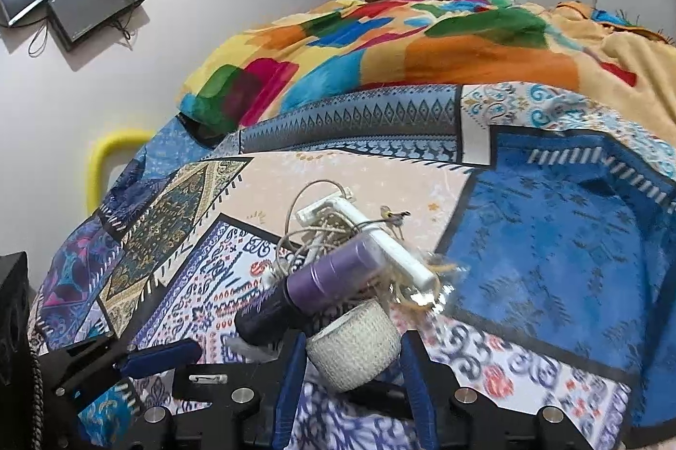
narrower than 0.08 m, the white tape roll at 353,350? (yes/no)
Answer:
yes
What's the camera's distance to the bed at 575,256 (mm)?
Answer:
approximately 133 mm
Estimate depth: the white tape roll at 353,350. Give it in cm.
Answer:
approximately 10.8 cm
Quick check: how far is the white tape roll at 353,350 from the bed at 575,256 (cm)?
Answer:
approximately 13.4 cm
